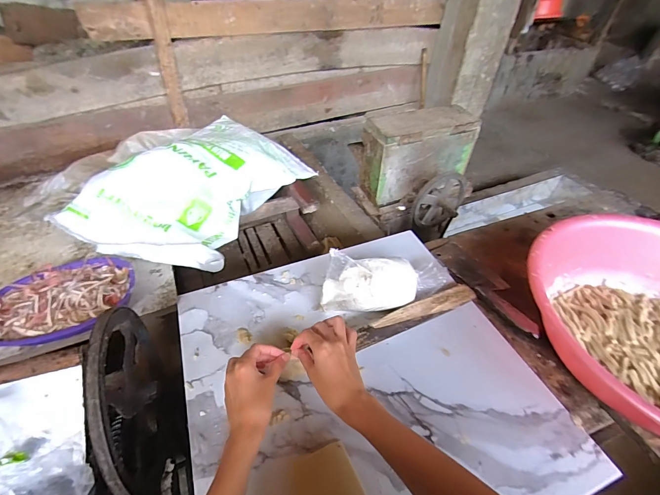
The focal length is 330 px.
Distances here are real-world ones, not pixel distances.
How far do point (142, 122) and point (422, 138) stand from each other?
1068mm

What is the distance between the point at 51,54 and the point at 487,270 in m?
2.08

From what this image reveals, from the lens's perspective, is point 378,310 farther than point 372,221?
No

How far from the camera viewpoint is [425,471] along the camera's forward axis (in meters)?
0.33

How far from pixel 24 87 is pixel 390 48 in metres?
1.47

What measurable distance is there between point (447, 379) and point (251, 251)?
2.884ft

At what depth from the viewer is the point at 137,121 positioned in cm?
129.7

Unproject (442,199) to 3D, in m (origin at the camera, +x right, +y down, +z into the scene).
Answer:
(0.352, -0.149, 1.045)

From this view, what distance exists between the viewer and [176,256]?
905 mm

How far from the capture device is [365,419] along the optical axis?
37.4 cm

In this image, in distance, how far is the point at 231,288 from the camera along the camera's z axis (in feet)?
2.05

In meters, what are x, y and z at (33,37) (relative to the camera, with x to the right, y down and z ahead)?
(-1.430, -1.015, 1.617)

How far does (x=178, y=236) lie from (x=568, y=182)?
2.29 meters

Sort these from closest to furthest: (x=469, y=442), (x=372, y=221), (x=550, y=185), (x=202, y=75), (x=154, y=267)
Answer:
(x=469, y=442) → (x=154, y=267) → (x=372, y=221) → (x=202, y=75) → (x=550, y=185)

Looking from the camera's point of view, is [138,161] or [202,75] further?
[202,75]

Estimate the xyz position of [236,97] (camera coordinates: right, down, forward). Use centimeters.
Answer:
(-40.3, -64.5, 144.0)

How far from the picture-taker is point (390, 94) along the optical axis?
1809 millimetres

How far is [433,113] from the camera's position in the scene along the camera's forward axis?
104.1cm

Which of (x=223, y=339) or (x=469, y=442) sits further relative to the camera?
(x=223, y=339)

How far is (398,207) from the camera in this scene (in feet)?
3.58

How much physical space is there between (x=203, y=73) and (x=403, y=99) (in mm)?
1064

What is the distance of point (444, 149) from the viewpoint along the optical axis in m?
1.05

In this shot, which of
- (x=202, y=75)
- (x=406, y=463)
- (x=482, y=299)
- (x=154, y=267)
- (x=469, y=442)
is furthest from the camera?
(x=202, y=75)
